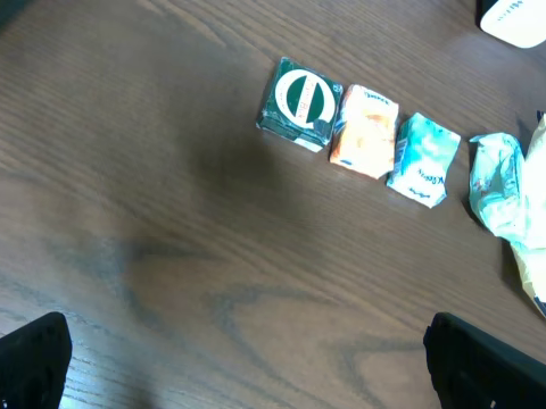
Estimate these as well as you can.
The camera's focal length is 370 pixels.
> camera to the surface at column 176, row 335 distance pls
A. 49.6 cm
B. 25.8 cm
B
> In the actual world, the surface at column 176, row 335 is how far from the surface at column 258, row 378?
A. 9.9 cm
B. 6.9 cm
B
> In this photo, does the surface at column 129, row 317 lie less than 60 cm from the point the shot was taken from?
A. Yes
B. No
A
